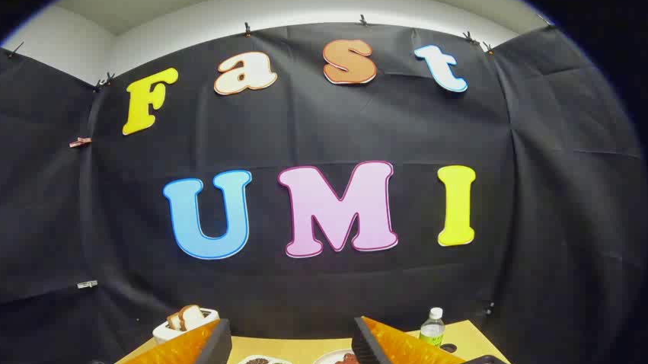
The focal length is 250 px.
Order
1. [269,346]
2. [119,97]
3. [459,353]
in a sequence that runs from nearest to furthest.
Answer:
1. [459,353]
2. [269,346]
3. [119,97]

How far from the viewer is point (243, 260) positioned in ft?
2.390

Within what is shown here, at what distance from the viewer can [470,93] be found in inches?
33.44

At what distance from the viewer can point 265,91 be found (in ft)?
2.680

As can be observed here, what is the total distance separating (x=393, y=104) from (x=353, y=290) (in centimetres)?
72.6

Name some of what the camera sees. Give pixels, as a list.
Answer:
- small water bottle (432, 327)

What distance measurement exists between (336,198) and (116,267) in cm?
94.9

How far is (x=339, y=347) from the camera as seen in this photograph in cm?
58.4

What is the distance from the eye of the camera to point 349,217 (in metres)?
0.751

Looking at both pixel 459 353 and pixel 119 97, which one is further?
pixel 119 97

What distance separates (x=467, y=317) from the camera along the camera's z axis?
0.711 metres

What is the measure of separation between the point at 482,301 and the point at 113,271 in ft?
4.978

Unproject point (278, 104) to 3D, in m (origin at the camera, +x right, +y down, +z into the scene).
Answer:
(-0.145, -0.307, 0.807)

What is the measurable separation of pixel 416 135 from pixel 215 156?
2.197 feet

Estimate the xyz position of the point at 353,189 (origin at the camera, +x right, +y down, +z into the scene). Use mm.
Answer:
(91, 26, 763)

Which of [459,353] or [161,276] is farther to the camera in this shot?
[161,276]

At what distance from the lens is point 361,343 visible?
4.20 inches

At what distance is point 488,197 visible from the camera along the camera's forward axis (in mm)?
776
